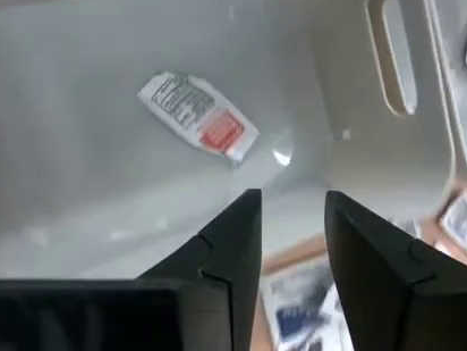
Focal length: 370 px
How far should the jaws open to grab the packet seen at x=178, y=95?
3.0 centimeters.
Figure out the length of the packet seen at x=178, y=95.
6.1 centimeters.
